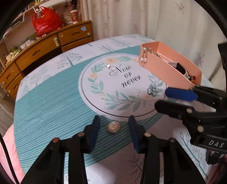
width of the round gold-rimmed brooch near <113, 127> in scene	2.0 cm
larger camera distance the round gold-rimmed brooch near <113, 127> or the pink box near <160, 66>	The pink box
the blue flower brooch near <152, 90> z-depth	16.2 cm
